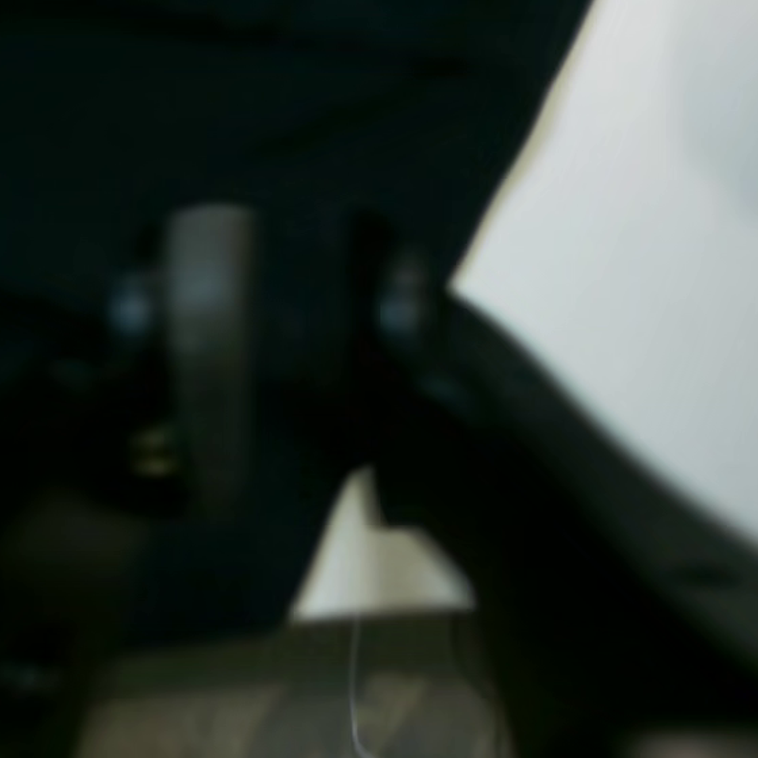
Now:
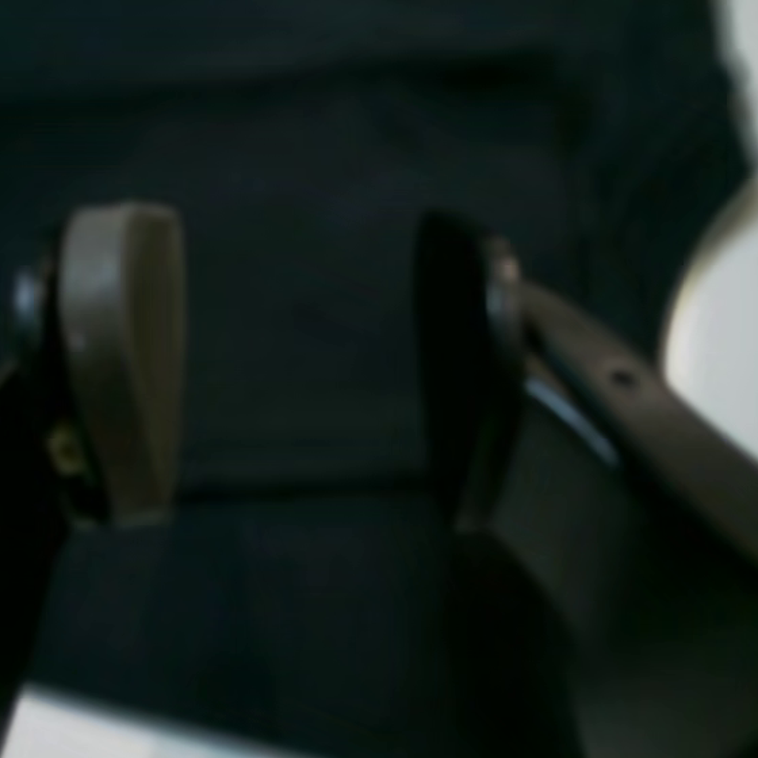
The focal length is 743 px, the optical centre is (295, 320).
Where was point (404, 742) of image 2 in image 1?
out of view
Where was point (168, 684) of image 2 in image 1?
out of view
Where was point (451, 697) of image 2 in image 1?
out of view
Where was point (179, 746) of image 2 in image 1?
out of view
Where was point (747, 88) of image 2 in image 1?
out of view
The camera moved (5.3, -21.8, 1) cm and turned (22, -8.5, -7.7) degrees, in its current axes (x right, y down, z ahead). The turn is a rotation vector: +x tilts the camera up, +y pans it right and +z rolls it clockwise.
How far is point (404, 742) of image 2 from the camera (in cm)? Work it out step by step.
Same point in image 1: out of view, so can't triangulate
Depth ≈ 17.8 cm
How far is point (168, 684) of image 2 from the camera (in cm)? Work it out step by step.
Same point in image 1: out of view, so can't triangulate
Depth ≈ 17.7 cm
